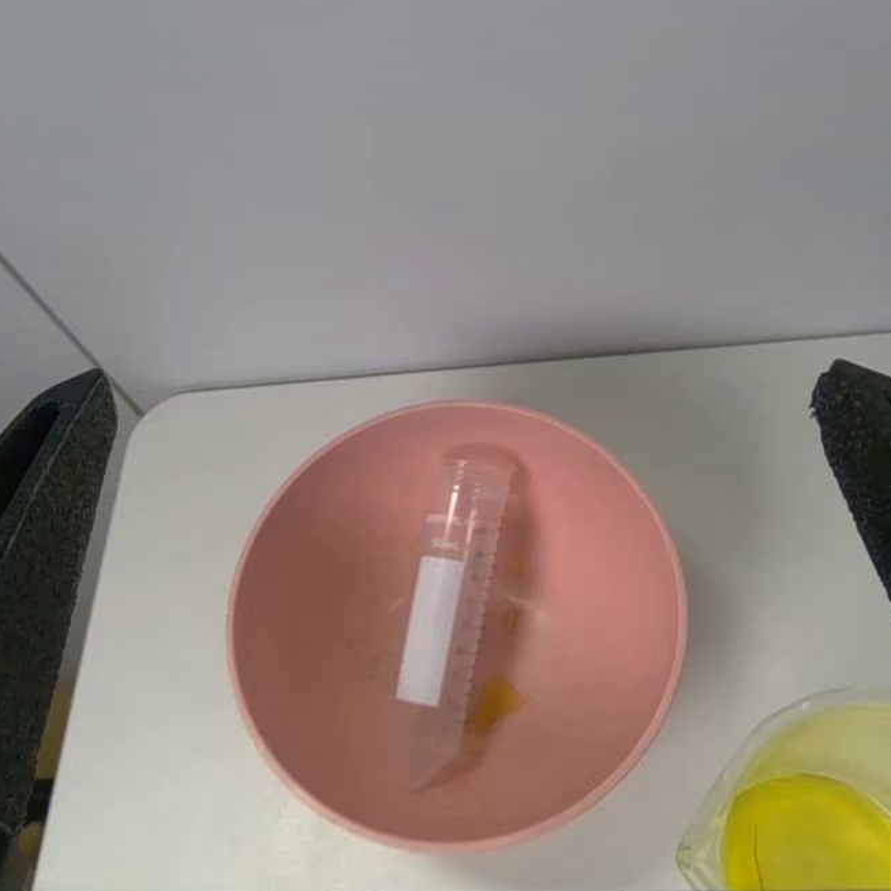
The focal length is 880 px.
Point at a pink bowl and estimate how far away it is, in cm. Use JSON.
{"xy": [328, 562], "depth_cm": 34.1}
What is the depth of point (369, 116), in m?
0.29
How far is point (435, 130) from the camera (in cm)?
29.3
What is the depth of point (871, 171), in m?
0.30
